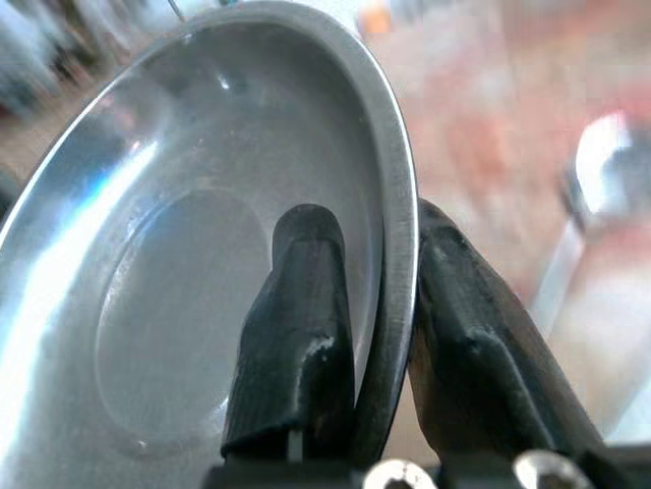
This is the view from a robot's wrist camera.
measured distance the plate at (174, 256) to pixel (241, 82) ... 7 cm.
depth order pixel (393, 221) vs the plate at (174, 256) - farther ... The plate at (174, 256).
far object pixel (297, 201) vs pixel (106, 243) ... Pixel (106, 243).
estimated depth of pixel (544, 219) ... 22 cm.
distance from camera to pixel (61, 309) ... 17 cm.
pixel (260, 29) z distance from camera ... 13 cm.
3D distance between pixel (61, 309) and pixel (260, 29) ... 14 cm.
